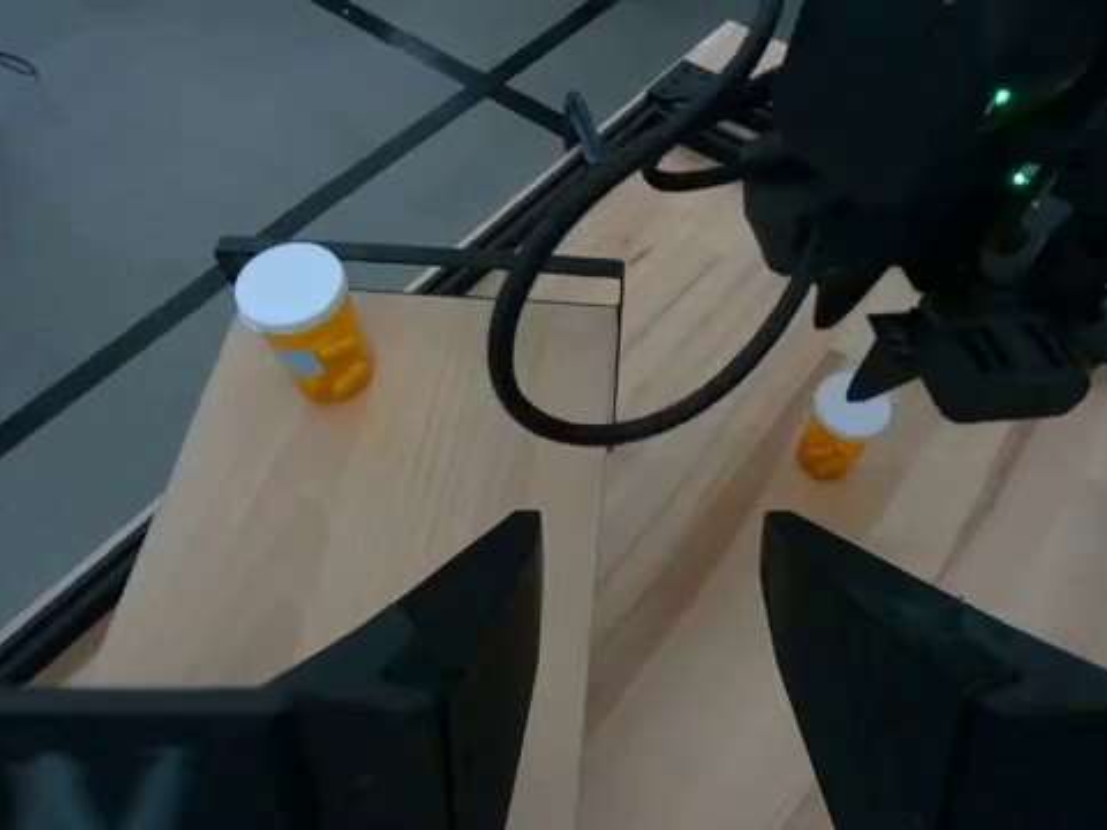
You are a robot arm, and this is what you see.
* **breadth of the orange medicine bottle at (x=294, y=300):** 36 millimeters
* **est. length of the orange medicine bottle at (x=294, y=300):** 72 millimeters
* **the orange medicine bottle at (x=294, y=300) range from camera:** 304 millimeters
